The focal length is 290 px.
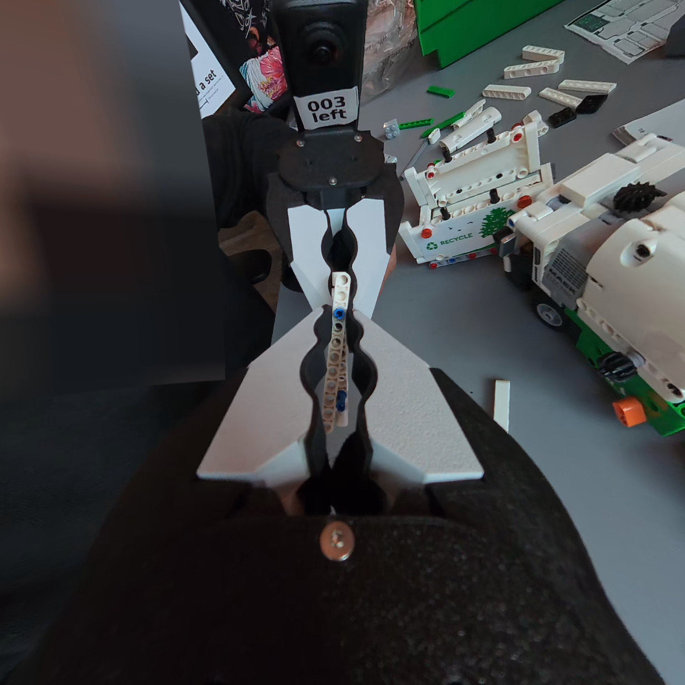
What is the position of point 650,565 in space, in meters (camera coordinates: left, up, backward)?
(-0.141, -0.102, -0.132)

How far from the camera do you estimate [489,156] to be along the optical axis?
0.759 feet

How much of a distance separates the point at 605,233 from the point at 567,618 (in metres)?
0.156

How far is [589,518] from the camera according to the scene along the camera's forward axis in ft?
0.485

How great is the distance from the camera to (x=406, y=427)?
7.5cm

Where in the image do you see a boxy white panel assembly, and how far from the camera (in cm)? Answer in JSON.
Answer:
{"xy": [478, 207], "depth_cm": 20.4}

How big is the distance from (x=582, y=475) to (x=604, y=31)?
0.420 m

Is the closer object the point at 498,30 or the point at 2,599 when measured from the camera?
the point at 2,599

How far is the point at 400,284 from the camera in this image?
0.888 feet

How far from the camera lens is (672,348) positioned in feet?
0.343

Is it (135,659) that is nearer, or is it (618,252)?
(135,659)

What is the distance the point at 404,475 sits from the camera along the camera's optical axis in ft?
0.214

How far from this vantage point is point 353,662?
0.038 m

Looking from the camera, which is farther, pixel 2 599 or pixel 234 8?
pixel 234 8

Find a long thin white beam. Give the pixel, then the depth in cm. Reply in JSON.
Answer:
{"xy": [335, 363], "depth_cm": 14.3}

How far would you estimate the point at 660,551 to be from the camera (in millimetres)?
132

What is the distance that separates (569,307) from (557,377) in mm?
50

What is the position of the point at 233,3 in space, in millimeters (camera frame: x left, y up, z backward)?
(235, 733, -621)

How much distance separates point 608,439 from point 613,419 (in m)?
0.012

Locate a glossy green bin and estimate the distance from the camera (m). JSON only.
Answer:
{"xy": [467, 29], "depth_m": 0.356}

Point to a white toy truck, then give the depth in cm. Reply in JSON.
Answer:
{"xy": [600, 282], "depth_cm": 12.1}
